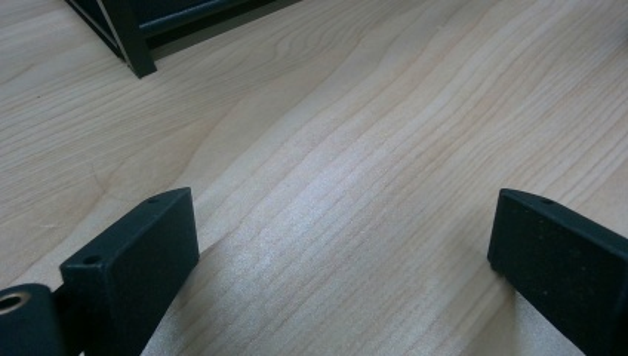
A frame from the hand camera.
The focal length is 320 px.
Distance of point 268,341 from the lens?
6.1 cm.
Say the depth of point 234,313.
6.4 cm.
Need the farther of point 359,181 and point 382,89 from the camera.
Point 382,89.
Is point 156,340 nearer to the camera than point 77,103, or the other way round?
Point 156,340.
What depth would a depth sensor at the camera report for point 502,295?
6.7 cm.
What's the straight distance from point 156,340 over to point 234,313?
1.4 cm.
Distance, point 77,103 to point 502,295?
12.9 cm.
